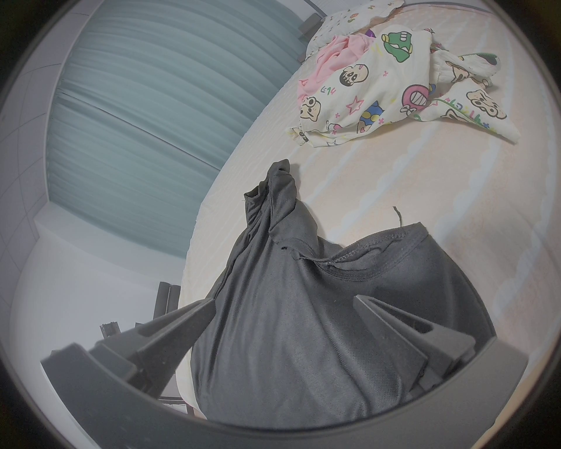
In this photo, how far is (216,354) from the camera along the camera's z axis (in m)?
0.250

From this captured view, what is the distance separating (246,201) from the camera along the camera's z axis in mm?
304

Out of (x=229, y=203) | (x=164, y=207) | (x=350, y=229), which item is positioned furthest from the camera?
(x=164, y=207)

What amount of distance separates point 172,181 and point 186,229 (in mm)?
722

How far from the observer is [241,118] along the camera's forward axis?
1.215 m

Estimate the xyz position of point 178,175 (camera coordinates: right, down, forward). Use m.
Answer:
(-1.088, -0.530, 1.389)

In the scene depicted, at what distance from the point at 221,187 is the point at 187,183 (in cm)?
97.1

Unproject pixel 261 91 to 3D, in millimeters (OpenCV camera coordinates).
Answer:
(-172, -1214, 1091)

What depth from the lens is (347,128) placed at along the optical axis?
189 mm

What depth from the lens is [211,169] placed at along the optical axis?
146.4cm

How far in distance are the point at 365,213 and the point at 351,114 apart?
0.139 meters

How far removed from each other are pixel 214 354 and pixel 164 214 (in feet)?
6.402

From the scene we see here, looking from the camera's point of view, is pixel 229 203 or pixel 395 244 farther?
pixel 229 203

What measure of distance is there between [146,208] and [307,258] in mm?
2163

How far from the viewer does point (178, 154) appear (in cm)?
125.4

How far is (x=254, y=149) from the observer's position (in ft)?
1.935

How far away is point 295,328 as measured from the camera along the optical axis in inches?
6.02

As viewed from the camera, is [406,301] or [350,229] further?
[350,229]

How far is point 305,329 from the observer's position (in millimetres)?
143

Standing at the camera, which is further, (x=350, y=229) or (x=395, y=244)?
(x=350, y=229)

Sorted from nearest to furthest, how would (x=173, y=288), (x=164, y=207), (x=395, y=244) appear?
(x=395, y=244)
(x=164, y=207)
(x=173, y=288)

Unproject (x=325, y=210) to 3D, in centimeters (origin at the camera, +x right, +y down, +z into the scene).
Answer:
(6.1, -1.9, 19.4)

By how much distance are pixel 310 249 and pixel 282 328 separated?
0.351 feet
